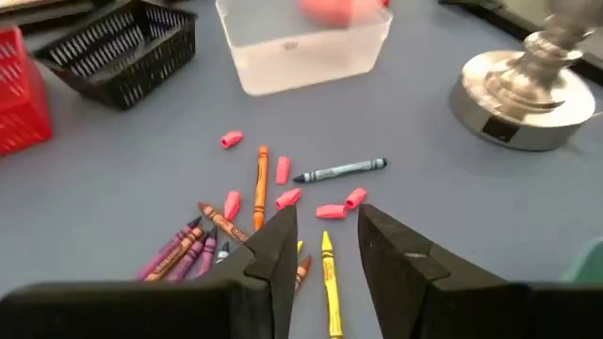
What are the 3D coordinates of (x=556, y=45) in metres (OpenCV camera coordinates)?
(0.233, -0.111, 0.274)

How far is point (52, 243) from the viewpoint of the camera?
0.25 meters

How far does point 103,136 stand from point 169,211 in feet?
0.43

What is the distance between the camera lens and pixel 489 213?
0.880ft

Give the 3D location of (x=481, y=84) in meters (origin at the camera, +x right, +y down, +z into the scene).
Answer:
(0.195, -0.090, 0.323)

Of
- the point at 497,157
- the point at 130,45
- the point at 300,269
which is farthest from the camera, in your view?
the point at 130,45

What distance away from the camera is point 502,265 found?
241 millimetres

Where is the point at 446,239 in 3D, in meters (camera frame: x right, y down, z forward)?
(0.123, 0.059, 0.254)

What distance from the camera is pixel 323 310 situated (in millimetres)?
222

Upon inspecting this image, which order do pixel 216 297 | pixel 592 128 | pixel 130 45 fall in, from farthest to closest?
1. pixel 130 45
2. pixel 592 128
3. pixel 216 297

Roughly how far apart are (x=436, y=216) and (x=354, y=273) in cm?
9.2

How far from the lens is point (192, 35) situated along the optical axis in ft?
1.25

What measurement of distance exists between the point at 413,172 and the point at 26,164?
38.4cm

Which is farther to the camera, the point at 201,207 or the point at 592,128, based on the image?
the point at 592,128

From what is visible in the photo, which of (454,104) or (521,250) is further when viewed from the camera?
(454,104)

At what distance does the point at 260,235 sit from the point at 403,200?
0.738 feet

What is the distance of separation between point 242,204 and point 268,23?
26.4 centimetres

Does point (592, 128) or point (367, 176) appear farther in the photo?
point (592, 128)

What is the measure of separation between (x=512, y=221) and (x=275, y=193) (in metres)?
0.21

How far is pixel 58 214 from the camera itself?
271 millimetres

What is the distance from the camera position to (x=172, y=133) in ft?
1.08

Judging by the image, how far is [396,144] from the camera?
12.48 inches

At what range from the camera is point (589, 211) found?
0.881ft
